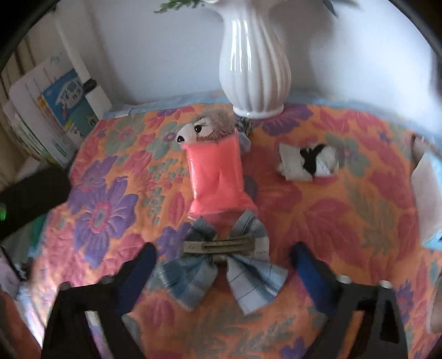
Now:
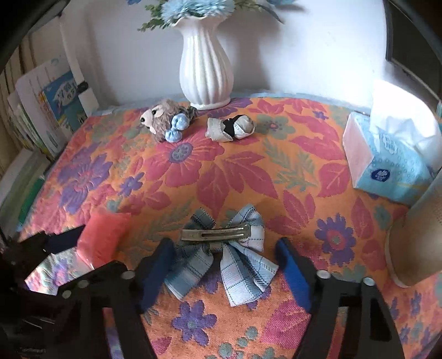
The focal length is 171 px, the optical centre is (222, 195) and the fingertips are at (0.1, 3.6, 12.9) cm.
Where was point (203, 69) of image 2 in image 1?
[255, 67]
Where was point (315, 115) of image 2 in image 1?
[379, 137]
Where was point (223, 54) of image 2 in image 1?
[278, 47]
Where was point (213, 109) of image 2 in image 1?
[267, 119]
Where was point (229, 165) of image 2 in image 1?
[313, 222]
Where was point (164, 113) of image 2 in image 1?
[215, 132]
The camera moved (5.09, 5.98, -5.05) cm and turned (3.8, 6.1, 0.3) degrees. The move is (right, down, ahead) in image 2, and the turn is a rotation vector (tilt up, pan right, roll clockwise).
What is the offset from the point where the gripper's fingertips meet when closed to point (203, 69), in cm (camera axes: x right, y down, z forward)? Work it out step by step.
Same point in image 1: (255, 67)
Lens distortion: too large to triangulate
Estimated depth ≈ 20.3 cm
Right of the camera ≈ -2.8 cm
Down from the camera ≈ -18.9 cm
From the fingertips = (right, down, depth) - fingertips = (-2.8, -18.9, 20.3) - (0.1, 3.6, 12.9) = (-2.9, -22.5, 7.4) cm
If I closed now, would that point be between the fingertips? no
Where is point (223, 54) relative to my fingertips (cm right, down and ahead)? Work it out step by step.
Same point in image 1: (278, 47)
Lens distortion: too large to triangulate
Estimated depth ≈ 20.2 cm
Right of the camera ≈ 0.1 cm
Down from the camera ≈ -22.4 cm
From the fingertips = (right, down, depth) - fingertips = (0.1, -22.4, 20.2) - (0.1, 3.6, 12.9) = (0.0, -26.0, 7.3) cm
If I closed now, would that point be between the fingertips? no
